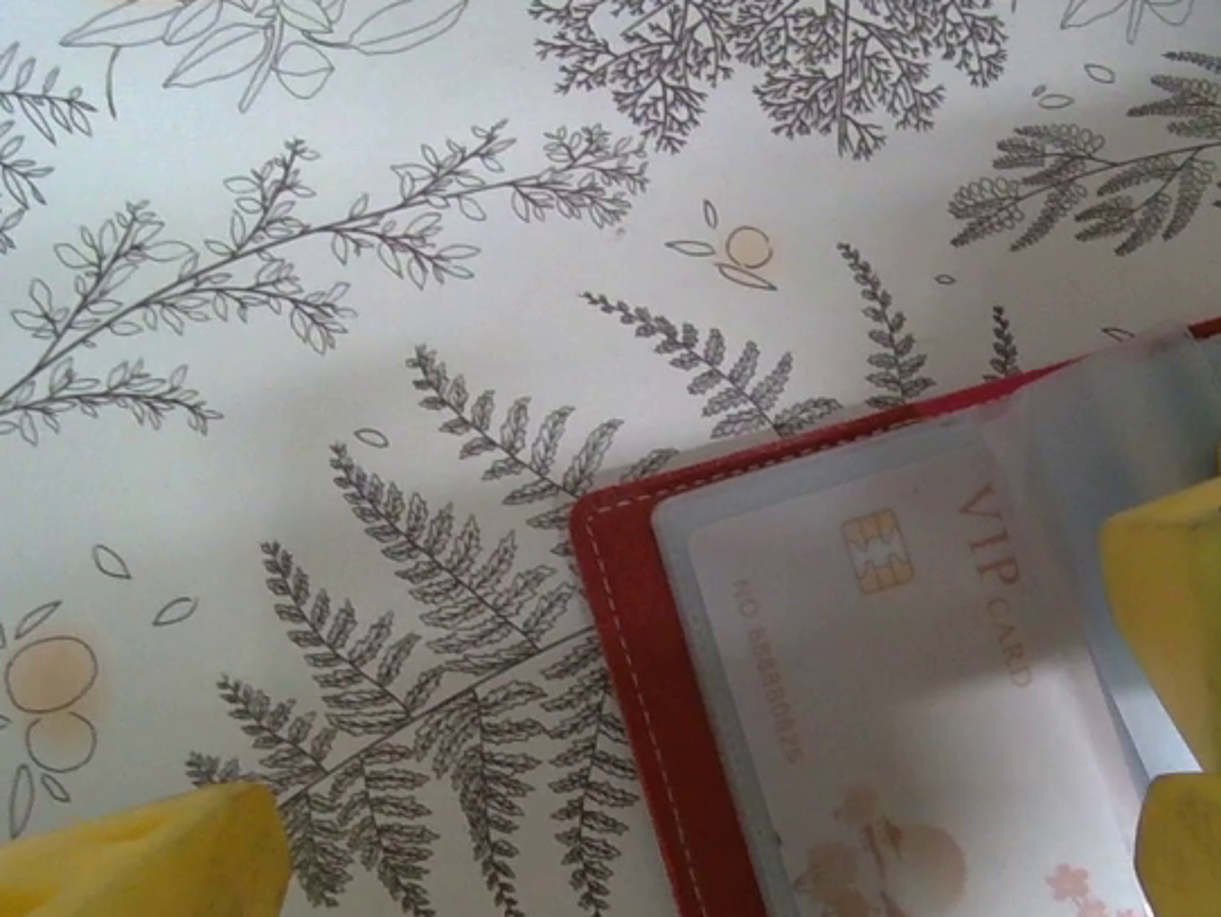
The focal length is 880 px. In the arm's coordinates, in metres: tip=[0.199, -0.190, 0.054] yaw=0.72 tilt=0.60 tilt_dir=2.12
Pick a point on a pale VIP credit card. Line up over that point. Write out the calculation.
Pale VIP credit card: pixel (936, 794)
Spot straight below the gripper: (689, 763)
Offset right in the picture ≈ 0.036 m
Offset up in the picture ≈ -0.005 m
Picture right, in the arm's axes = (cos(yaw), sin(yaw)) = (cos(0.72), sin(0.72)) = (0.752, 0.659)
Picture up, in the arm's axes = (-sin(yaw), cos(yaw)) = (-0.659, 0.752)
Move = offset right * picture right + offset up * picture up = 0.036 * (0.752, 0.659) + (-0.005) * (-0.659, 0.752) = (0.030, 0.020) m
Goal = tip + move = (0.199, -0.190) + (0.030, 0.020) = (0.229, -0.170) m
Distance to move = sqrt(0.030^2 + 0.020^2) = 0.036 m
Lined up already (within 0.02 m)? 0.036 >= 0.02, so no
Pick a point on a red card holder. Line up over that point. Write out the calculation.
Red card holder: pixel (631, 598)
Spot straight below the gripper: (689, 763)
Offset right in the picture ≈ -0.009 m
Offset up in the picture ≈ 0.025 m
Picture right, in the arm's axes = (cos(yaw), sin(yaw)) = (cos(0.72), sin(0.72)) = (0.752, 0.659)
Picture up, in the arm's axes = (-sin(yaw), cos(yaw)) = (-0.659, 0.752)
Move = offset right * picture right + offset up * picture up = -0.009 * (0.752, 0.659) + 0.025 * (-0.659, 0.752) = (-0.023, 0.013) m
Goal = tip + move = (0.199, -0.190) + (-0.023, 0.013) = (0.176, -0.177) m
Distance to move = sqrt((-0.023)^2 + 0.013^2) = 0.026 m
Lined up already (within 0.02 m)? 0.026 >= 0.02, so no
